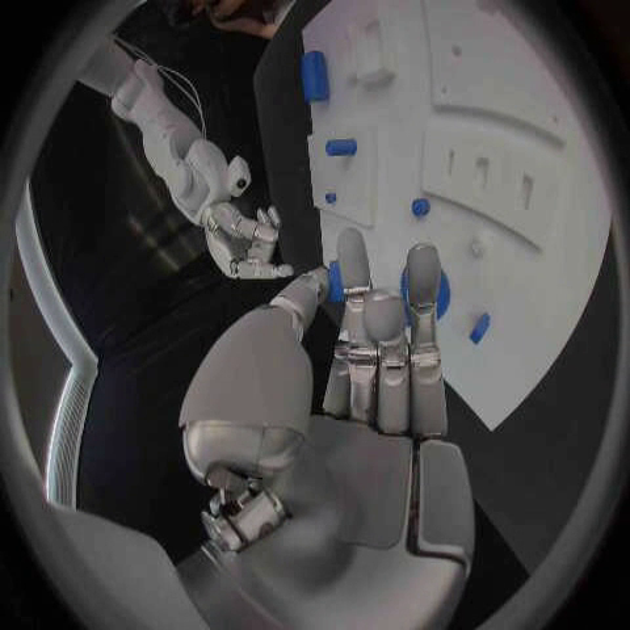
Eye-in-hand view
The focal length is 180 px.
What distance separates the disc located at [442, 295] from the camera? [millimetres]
150 mm.
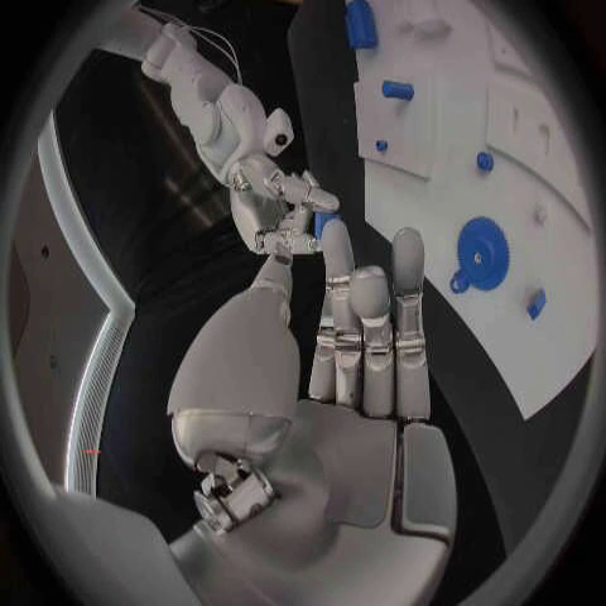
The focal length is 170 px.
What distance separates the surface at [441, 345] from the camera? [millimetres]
212 mm.
